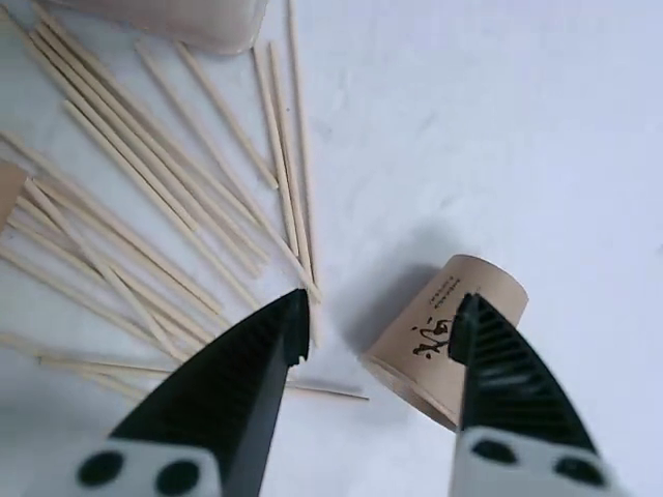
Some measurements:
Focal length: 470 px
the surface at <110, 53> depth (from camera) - 276 millimetres
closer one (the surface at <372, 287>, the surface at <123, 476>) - the surface at <123, 476>
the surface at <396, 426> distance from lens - 303 millimetres
